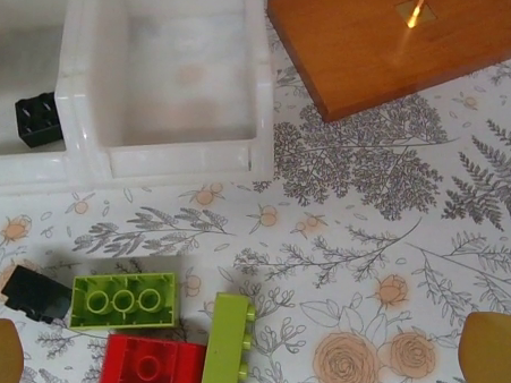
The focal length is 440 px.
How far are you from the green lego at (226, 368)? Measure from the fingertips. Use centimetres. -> 16.5
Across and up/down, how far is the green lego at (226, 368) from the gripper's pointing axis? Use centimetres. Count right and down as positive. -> -0.6, 12.9
